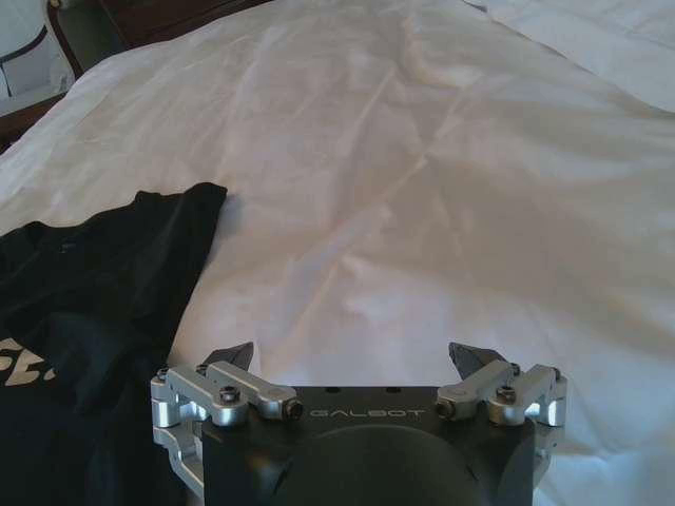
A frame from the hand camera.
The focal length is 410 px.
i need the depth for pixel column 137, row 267 41.5 centimeters
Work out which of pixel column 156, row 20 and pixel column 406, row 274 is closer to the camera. Pixel column 406, row 274
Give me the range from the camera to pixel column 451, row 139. 39.8 centimeters
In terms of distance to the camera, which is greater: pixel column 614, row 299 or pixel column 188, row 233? Pixel column 188, row 233
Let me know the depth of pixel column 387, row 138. 43.8 centimeters
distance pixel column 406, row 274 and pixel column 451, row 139 18.8 centimeters
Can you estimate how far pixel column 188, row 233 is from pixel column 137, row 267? 6.7 centimeters
